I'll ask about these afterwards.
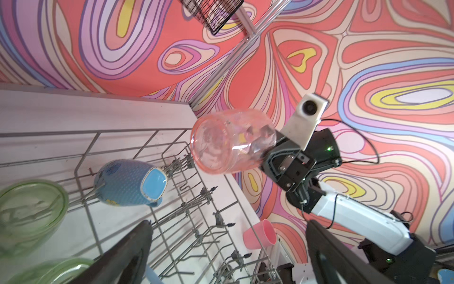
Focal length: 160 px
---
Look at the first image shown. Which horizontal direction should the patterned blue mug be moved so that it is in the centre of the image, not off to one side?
right
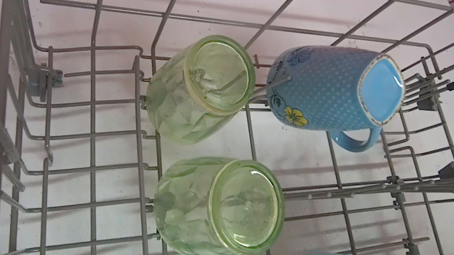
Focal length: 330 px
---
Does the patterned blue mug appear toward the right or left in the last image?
right
